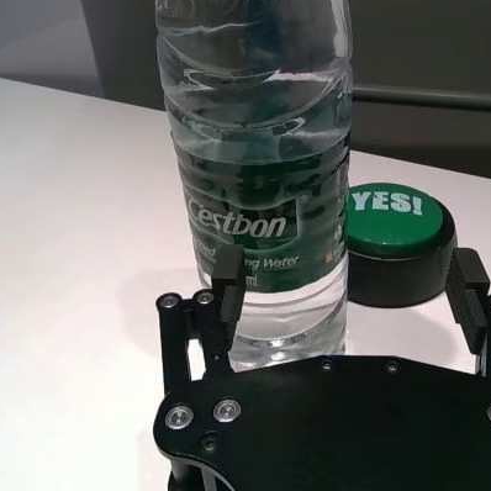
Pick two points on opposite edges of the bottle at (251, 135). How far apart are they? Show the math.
Physical size: about 5.9 cm
Edge pixels: (170, 135), (348, 135)
Apparent size = 348 - 170 = 178 px
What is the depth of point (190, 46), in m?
0.140
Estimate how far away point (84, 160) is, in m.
0.416
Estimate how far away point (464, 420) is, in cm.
10.1
